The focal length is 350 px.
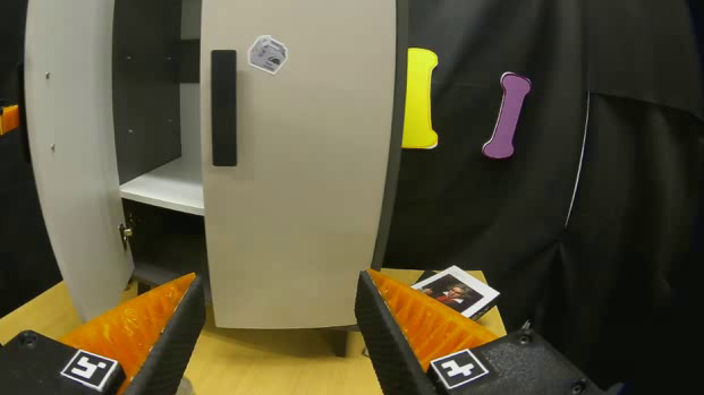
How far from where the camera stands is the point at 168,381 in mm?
86

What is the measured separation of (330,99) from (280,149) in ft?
0.331

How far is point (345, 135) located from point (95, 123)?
1.400 ft

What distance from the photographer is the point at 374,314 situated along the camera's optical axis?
13.0 cm

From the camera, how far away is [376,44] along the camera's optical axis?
40.9 centimetres

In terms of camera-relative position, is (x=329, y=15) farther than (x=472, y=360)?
Yes

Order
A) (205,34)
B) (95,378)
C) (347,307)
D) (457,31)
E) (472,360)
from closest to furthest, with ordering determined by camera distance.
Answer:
1. (95,378)
2. (472,360)
3. (205,34)
4. (347,307)
5. (457,31)

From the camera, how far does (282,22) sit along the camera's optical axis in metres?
0.373

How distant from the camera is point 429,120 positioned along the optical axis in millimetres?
963

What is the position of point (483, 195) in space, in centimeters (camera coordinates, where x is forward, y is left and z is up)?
(107.4, -44.3, -0.3)

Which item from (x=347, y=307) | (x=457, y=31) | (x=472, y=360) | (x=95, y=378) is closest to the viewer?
(x=95, y=378)

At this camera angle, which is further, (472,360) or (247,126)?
(247,126)

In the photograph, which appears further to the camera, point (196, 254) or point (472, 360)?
point (196, 254)

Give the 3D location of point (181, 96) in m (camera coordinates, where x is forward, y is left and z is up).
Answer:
(0.773, 0.432, 0.294)

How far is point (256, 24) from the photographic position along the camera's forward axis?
0.368 m

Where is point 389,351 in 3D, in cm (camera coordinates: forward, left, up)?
(10.8, -1.6, -6.2)

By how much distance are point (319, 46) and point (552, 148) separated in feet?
3.135

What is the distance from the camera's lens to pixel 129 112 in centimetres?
58.0

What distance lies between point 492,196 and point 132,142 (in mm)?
1057

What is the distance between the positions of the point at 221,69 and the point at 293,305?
438mm

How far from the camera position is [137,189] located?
598mm

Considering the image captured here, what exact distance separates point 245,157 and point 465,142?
29.72 inches

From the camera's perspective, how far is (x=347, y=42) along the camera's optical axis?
0.401 metres
